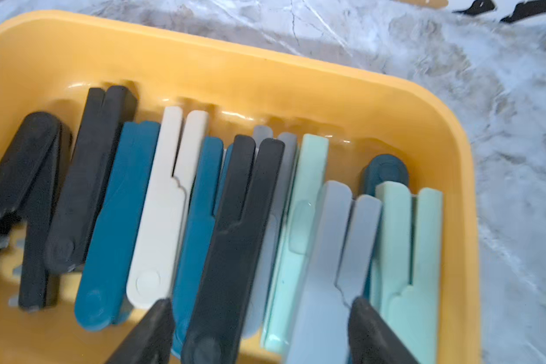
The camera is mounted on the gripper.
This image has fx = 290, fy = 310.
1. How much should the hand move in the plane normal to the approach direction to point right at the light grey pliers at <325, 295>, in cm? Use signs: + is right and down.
[3.5, 5.7]
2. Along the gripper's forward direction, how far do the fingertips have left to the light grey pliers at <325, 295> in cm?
5.2
